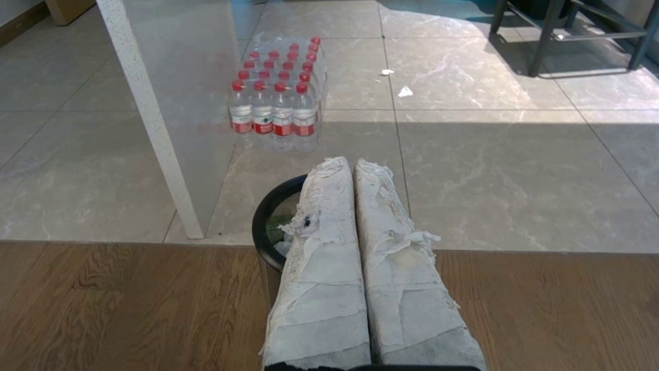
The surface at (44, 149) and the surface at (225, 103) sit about 65.7 centimetres from each other.
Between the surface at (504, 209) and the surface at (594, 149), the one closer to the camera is the surface at (504, 209).
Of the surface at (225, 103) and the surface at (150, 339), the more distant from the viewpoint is the surface at (225, 103).
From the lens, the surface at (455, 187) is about 112.4 centimetres away.
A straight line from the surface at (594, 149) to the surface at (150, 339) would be 132.0 centimetres long.
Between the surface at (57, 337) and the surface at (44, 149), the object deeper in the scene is the surface at (44, 149).
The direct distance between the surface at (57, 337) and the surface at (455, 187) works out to 100.6 centimetres.
